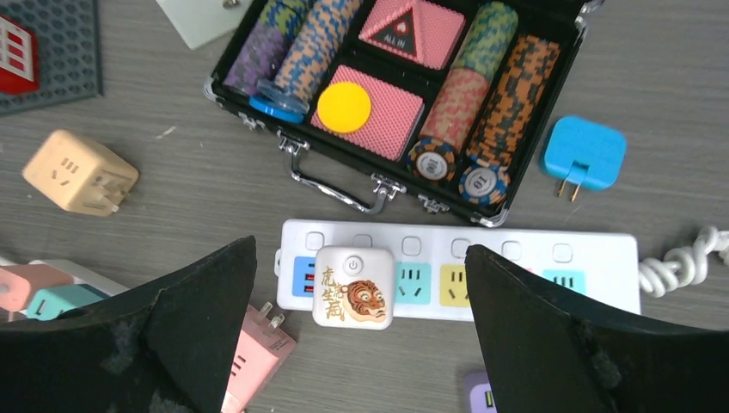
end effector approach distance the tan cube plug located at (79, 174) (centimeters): 14.6
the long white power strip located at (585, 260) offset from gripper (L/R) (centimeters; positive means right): +18.4
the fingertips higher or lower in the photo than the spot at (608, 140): lower
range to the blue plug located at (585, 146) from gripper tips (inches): 11.1
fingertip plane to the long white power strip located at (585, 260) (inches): 3.1
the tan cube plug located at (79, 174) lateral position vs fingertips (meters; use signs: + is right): -0.250
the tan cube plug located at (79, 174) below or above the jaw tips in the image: above
